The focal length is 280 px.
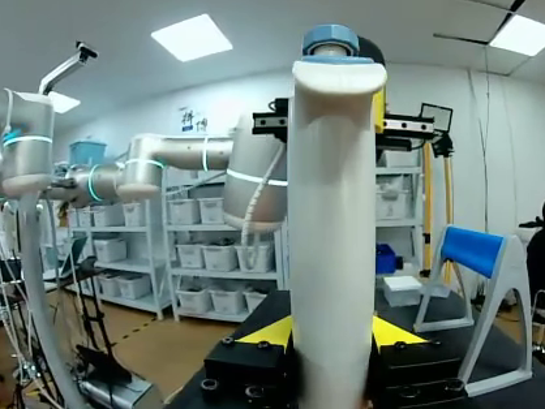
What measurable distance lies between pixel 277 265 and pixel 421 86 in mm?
2324

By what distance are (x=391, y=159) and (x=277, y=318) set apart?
1714 mm

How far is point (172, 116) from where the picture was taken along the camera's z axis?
3199 mm

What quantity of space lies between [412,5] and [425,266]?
210.1 cm

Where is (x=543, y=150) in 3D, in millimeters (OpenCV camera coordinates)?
(3038, -709, 1969)

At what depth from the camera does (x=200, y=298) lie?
7.899 ft

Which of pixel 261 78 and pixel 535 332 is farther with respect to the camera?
pixel 261 78

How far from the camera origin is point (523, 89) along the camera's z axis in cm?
203.2

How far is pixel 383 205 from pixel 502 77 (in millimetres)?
2333

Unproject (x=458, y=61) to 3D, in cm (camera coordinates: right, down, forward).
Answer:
(188.6, -160.8, 217.3)

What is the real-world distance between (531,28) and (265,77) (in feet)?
9.079

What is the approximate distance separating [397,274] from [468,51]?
2.329 metres

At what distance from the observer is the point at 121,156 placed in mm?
2875

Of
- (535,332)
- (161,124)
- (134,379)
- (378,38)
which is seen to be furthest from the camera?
(161,124)

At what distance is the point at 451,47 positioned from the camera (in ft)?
6.401

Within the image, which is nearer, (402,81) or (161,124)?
(402,81)

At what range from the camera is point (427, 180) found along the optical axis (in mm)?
1820

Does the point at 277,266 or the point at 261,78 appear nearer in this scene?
the point at 277,266

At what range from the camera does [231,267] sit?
2.408 meters

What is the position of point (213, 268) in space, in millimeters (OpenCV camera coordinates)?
(-559, 575, 2444)

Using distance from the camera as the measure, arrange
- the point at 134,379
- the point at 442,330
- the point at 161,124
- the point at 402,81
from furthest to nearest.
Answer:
the point at 161,124 → the point at 402,81 → the point at 134,379 → the point at 442,330

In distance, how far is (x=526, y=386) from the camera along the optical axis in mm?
227

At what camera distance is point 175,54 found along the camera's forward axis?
7.629 ft
